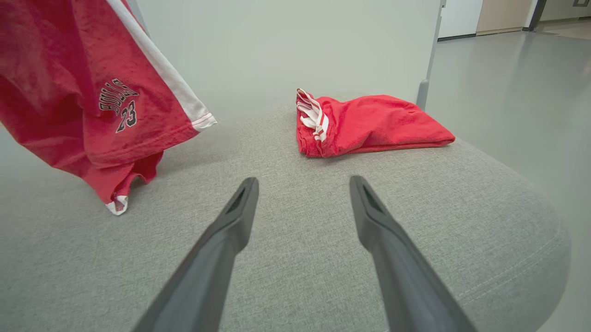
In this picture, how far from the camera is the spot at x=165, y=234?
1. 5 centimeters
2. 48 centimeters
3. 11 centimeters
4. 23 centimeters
4
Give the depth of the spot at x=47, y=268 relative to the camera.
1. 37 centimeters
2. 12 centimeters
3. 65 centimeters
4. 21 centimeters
4
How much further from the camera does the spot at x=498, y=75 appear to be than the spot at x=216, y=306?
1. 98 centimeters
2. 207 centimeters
2
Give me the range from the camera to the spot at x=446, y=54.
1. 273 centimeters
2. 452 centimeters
1
